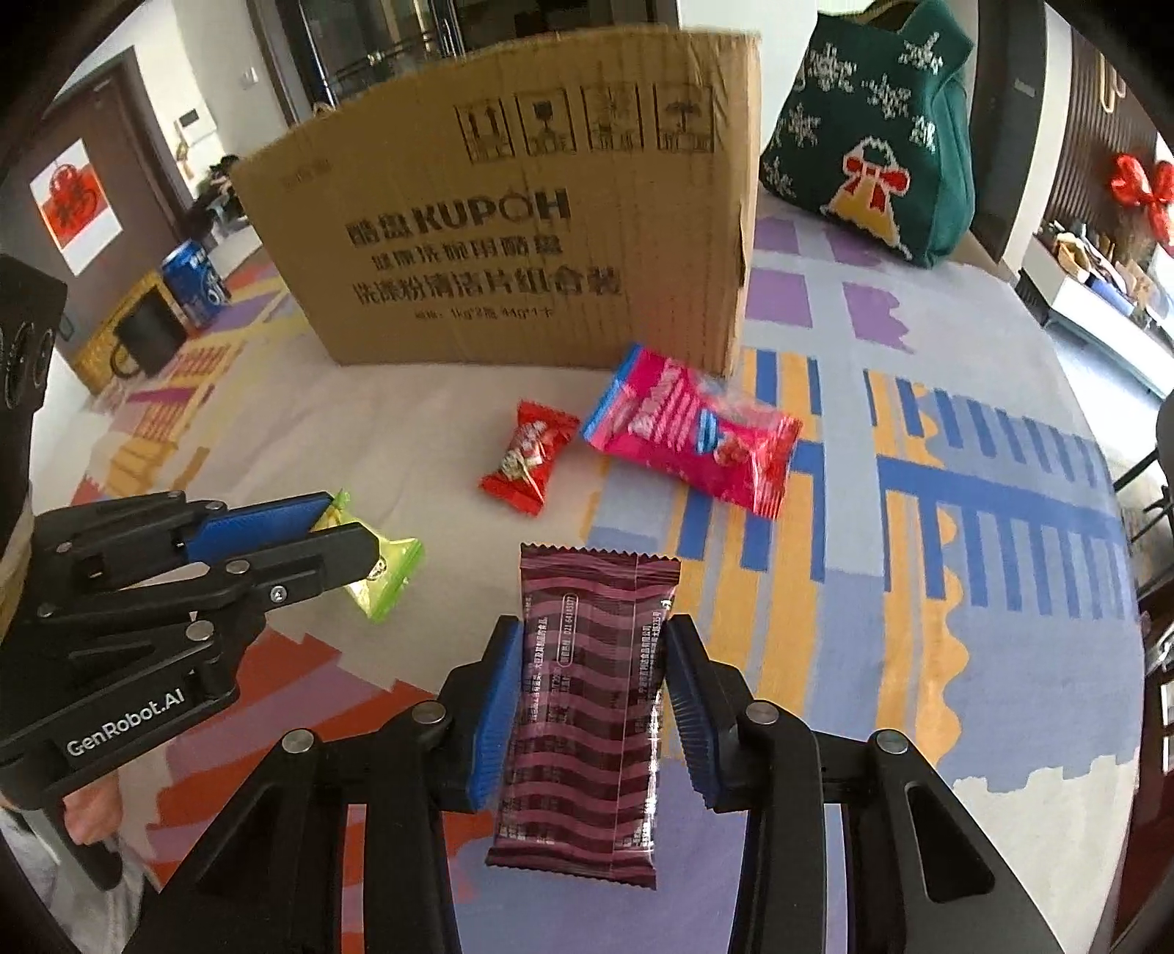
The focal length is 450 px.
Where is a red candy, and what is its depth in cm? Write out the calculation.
Location: (544, 432)
Edges: (507, 502), (553, 409)
Span in pixels = √((553 − 507)² + (502 − 409)²) = 104 px
Physical span ≈ 4.1 cm
Depth = focal length × physical span / span in pixels = 450 × 4.1 / 104 = 17.7 cm
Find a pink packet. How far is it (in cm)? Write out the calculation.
Location: (662, 415)
Edges: (606, 392), (786, 468)
Span in pixels = √((786 − 606)² + (468 − 392)²) = 195 px
Physical span ≈ 7.2 cm
Depth = focal length × physical span / span in pixels = 450 × 7.2 / 195 = 16.6 cm
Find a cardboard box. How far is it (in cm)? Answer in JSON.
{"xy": [548, 200], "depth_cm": 12.9}
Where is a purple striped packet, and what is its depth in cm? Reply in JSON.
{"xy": [577, 809], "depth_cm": 8.6}
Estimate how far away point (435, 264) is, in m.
0.16
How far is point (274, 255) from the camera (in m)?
0.16
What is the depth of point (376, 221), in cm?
14.4
